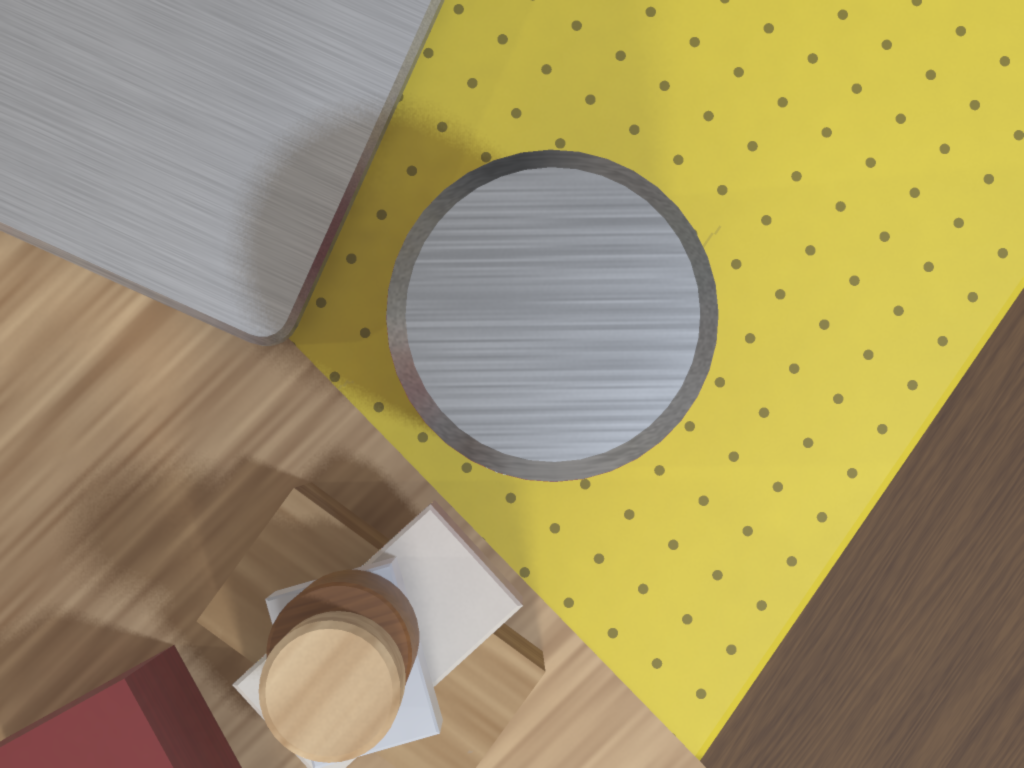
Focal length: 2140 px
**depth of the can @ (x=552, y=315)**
Around 42.2 centimetres

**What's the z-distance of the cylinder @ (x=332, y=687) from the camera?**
Around 39.3 centimetres

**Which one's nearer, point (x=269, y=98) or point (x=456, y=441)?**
Point (x=456, y=441)

